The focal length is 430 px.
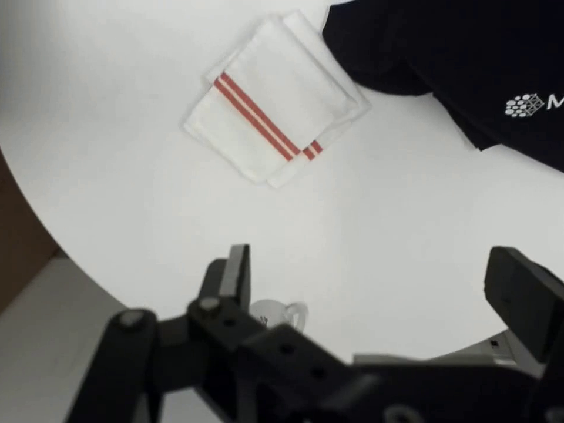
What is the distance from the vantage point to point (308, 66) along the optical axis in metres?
0.50

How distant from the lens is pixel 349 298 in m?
0.70

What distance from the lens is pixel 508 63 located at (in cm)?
46.6

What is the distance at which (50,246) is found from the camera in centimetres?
171.9

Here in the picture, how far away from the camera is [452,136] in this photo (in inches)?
21.08

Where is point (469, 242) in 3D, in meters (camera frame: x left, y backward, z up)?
(-0.269, -0.616, -0.045)

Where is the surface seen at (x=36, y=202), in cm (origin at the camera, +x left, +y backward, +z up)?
(38.7, -68.2, 1.4)

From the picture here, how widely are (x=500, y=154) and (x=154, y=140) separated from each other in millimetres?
453

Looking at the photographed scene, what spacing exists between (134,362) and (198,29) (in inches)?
19.13

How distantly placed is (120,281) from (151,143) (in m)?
0.28

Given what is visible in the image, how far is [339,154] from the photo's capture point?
567mm

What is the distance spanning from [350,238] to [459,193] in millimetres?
162

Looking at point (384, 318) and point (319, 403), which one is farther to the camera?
point (384, 318)

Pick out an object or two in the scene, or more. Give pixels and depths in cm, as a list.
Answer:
- folded white towel (285, 88): 50.5 cm

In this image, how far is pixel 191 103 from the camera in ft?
1.82

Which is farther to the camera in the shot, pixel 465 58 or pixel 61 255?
pixel 61 255

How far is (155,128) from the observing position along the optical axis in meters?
0.58

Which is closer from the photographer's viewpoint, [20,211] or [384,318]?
[384,318]
